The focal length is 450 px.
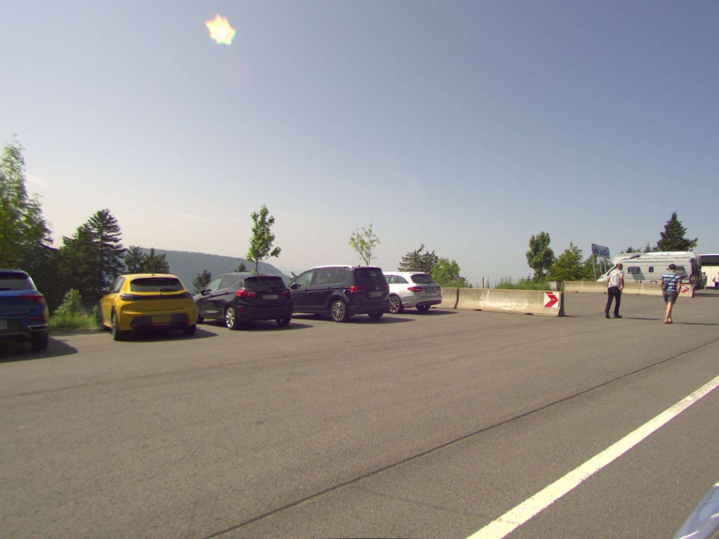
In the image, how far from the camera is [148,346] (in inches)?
344

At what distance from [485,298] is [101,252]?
7781 centimetres

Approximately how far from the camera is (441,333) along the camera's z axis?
10.5 m

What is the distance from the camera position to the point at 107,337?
10.5m

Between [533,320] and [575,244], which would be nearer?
[533,320]

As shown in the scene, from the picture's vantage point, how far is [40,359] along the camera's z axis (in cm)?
778

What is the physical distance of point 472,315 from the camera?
14624 mm

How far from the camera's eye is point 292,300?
12169 mm

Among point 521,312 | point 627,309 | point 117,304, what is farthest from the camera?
point 627,309

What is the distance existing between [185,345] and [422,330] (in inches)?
211

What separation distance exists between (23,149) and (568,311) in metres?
17.3

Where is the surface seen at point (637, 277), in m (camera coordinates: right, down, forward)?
(20.15, 0.56, 31.78)

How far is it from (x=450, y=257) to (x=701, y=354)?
102ft

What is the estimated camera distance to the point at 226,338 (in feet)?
32.6

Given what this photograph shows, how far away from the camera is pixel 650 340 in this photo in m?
9.38

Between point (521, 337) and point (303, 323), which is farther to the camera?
point (303, 323)

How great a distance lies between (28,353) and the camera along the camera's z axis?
332 inches

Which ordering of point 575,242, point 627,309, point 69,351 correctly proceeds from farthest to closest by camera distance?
point 575,242, point 627,309, point 69,351

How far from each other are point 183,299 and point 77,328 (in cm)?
467

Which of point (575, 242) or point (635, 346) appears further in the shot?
point (575, 242)

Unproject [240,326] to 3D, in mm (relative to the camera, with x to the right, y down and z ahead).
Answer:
(-3284, 1503, 12415)

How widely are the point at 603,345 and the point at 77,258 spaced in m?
88.5

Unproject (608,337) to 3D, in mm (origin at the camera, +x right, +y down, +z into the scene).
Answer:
(5519, 1460, 9772)
